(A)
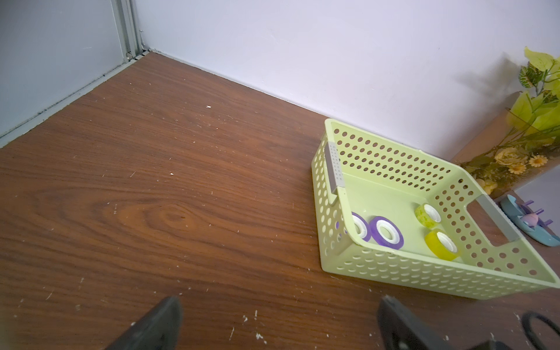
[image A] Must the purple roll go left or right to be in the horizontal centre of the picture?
Left
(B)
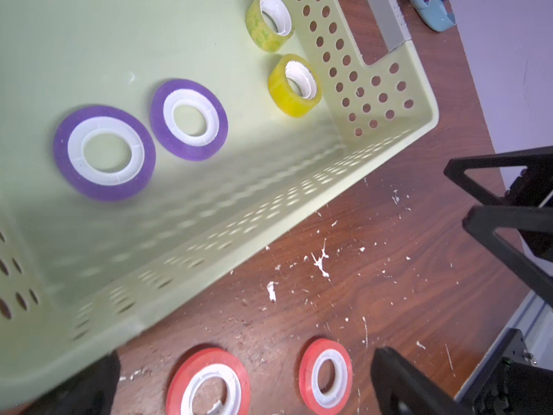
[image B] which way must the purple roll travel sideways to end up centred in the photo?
Right
